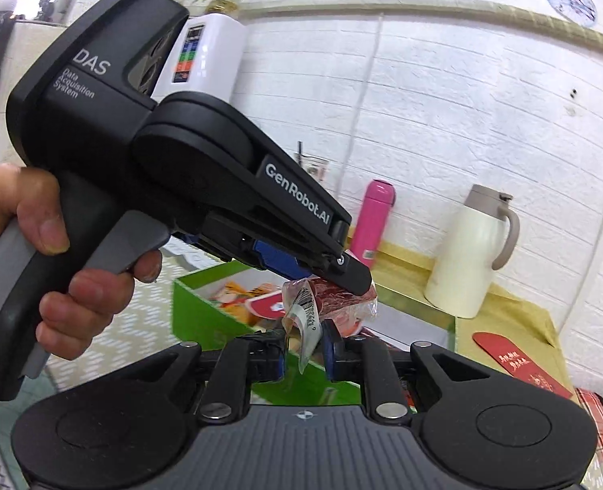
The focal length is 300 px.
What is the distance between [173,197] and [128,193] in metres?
0.018

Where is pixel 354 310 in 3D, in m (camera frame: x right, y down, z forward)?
(0.030, 0.037, 0.165)

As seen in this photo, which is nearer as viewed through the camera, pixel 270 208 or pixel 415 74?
pixel 270 208

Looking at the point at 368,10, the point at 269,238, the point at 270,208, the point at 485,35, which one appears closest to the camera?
the point at 270,208

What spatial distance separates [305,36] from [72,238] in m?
0.885

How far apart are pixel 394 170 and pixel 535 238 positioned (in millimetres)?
379

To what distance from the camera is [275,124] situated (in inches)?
32.35

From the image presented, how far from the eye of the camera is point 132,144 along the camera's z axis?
0.081 m

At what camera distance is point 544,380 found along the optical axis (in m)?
0.333

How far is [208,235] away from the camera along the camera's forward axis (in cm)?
16.3

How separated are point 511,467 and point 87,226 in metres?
0.146

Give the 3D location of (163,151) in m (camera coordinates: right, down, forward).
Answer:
(-0.041, -0.028, 0.080)

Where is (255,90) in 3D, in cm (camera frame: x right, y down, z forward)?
(-14.2, -47.8, 83.5)

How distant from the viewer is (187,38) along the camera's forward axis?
66.5cm

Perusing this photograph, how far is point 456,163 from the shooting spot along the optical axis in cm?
60.1

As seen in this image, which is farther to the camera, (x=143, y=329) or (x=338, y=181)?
(x=338, y=181)

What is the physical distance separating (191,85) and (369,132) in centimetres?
48.3

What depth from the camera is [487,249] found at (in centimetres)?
49.3

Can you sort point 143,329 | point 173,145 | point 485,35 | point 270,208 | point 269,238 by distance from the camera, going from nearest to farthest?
point 173,145 < point 270,208 < point 269,238 < point 143,329 < point 485,35

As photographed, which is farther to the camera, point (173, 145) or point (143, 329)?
point (143, 329)

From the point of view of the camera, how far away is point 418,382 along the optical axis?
0.254ft

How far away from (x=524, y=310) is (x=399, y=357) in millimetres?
656

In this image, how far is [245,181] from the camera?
0.087 m
